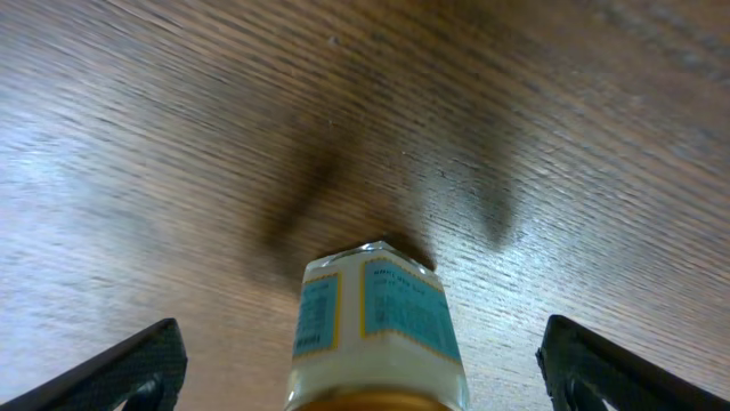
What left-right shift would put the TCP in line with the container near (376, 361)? right: 0.3 cm
